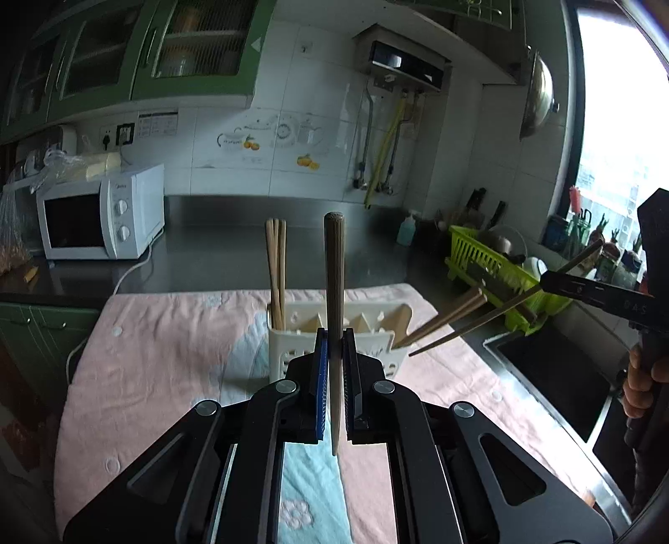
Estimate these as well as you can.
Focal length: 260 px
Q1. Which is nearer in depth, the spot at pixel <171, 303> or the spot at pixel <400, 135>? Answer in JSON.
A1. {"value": "spot at pixel <171, 303>"}

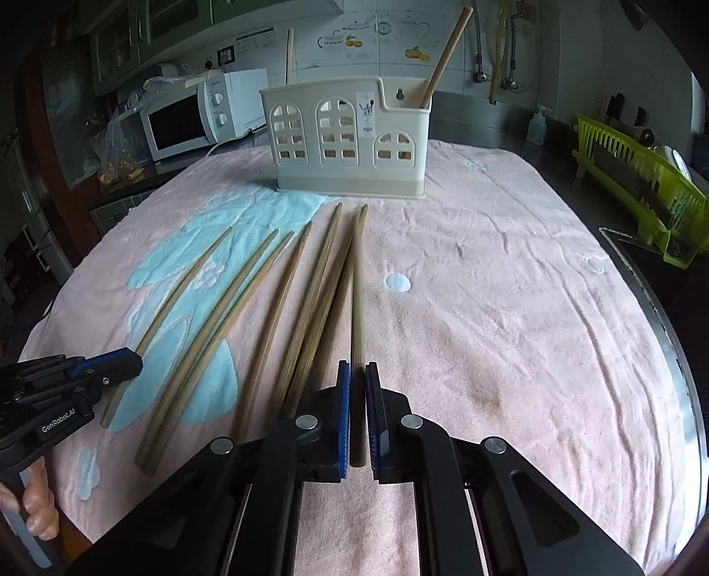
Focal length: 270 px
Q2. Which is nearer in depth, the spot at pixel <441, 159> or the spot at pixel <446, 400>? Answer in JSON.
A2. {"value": "spot at pixel <446, 400>"}

